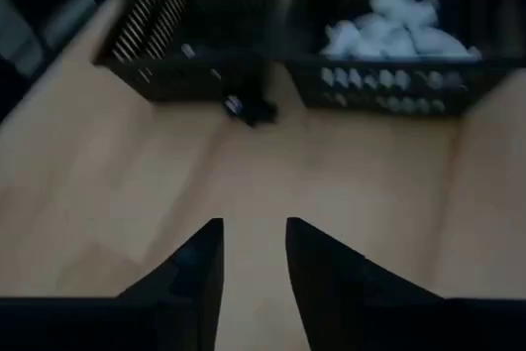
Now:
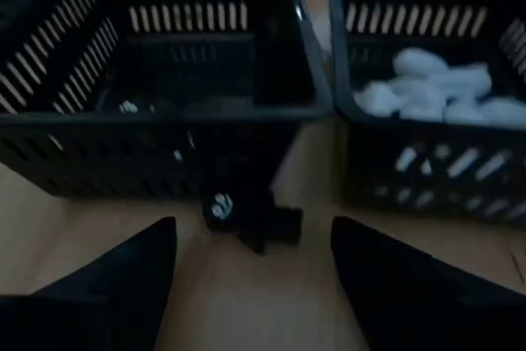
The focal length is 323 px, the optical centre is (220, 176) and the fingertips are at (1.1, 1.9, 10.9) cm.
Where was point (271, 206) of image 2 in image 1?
[261, 103]
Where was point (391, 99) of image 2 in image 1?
[353, 32]
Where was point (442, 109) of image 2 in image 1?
[381, 39]
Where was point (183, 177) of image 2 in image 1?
[212, 87]
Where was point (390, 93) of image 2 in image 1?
[354, 28]
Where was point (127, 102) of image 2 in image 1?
[185, 44]
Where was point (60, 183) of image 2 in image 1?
[154, 95]
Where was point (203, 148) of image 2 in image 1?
[222, 72]
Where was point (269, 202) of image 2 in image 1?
[260, 100]
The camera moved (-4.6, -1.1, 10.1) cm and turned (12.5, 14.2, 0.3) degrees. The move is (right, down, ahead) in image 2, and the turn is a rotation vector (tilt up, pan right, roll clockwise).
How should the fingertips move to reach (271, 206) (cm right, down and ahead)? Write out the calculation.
In image 1: (261, 103)
Lens distortion: small
Corrected for the turn = (261, 103) rotated by (-12.5, -14.2, -0.3) degrees = (180, 175)
Shift in x = 180 - 271 = -91 px
Pixels from centre = 180 - 220 = -40 px
Depth = (focal length * move right - pixels from centre * move ahead) / shift = (323 * (-4.6) - (-40) * 10.1) / (-91) = (-1485.8 - (-404)) / (-91) = -1081.8 / (-91) = 11.9 cm
Right of the camera = (x - centre x) * depth / focal length = (271 - 220) * 11.9 / 323 = 1.9 cm
Down from the camera = (y - centre y) * depth / focal length = (206 - 176) * 11.9 / 323 = 1.1 cm
Offset = (right, down, depth) - fingertips = (1.9, 1.1, 11.9) - (1.1, 1.9, 10.9) = (0.8, -0.8, 1.0) cm
Between the fingers? maybe
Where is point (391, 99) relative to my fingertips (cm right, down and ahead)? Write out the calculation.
In image 1: (353, 32)
Lens distortion: small
Corrected for the turn = (353, 32) rotated by (-12.5, -14.2, -0.3) degrees = (260, 116)
Shift in x = 260 - 391 = -131 px
Pixels from centre = 260 - 220 = 40 px
Depth = (focal length * move right - pixels from centre * move ahead) / shift = (323 * (-4.6) - 40 * 10.1) / (-131) = (-1485.8 - 404) / (-131) = -1889.8 / (-131) = 14.4 cm
Right of the camera = (x - centre x) * depth / focal length = (391 - 220) * 14.4 / 323 = 7.6 cm
Down from the camera = (y - centre y) * depth / focal length = (99 - 176) * 14.4 / 323 = -3.4 cm
Offset = (right, down, depth) - fingertips = (7.6, -3.4, 14.4) - (1.1, 1.9, 10.9) = (6.5, -5.3, 3.5) cm
Between the fingers? no
